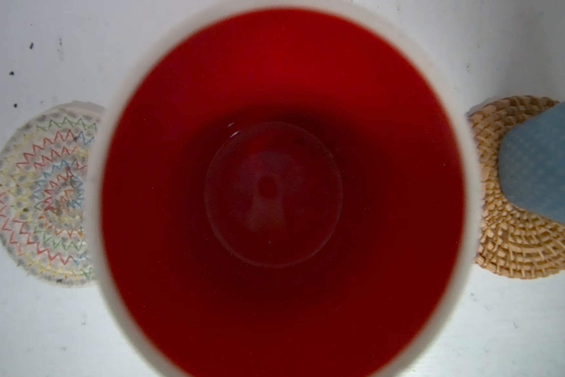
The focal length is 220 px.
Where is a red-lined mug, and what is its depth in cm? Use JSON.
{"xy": [283, 210], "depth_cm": 12.3}
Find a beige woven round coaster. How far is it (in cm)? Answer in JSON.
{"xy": [528, 247], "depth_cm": 13.7}
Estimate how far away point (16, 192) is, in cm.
13.9
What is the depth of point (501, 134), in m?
0.137
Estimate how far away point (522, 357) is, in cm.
14.4
